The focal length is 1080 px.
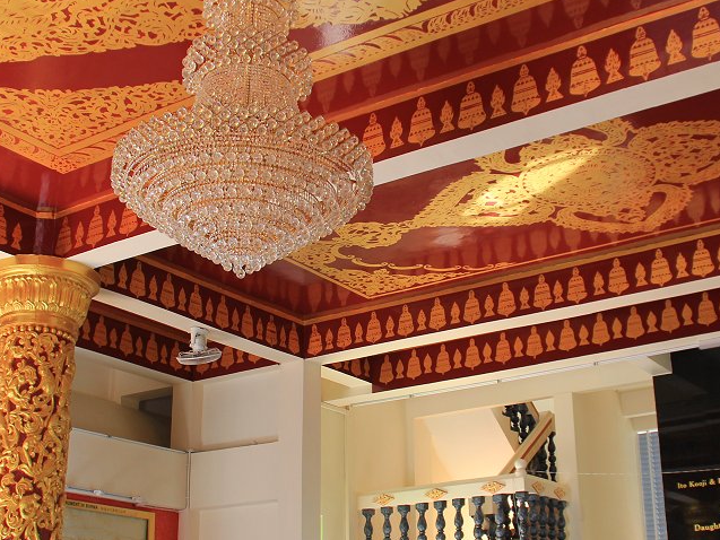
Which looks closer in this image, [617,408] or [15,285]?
[15,285]

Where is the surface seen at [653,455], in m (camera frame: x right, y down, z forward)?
(3.65, 2.31, 13.14)

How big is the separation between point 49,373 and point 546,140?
345 centimetres

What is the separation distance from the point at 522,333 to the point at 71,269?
167 inches

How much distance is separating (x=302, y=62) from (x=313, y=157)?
0.53 m

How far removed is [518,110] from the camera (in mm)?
5438

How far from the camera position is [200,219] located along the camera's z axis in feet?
14.0

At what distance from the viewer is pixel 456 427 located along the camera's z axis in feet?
45.0

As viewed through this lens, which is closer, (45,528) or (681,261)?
(45,528)

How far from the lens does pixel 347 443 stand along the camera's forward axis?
39.5 feet

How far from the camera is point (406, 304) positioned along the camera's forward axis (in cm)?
943

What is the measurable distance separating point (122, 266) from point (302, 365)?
221cm

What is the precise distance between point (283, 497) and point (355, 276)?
80.7 inches

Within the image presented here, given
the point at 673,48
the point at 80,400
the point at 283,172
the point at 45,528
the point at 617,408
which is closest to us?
the point at 283,172

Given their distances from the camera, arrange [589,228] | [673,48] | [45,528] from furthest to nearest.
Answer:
[589,228] → [45,528] → [673,48]

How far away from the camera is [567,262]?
8611 mm

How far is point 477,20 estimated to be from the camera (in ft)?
17.6

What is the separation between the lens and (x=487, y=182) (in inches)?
284

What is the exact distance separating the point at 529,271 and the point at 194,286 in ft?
8.91

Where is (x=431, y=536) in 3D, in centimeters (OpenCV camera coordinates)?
(84, 315, 1266)

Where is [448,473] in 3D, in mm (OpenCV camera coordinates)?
(1173, 2711, 14211)

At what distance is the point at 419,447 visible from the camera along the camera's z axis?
525 inches

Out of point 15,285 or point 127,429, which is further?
point 127,429
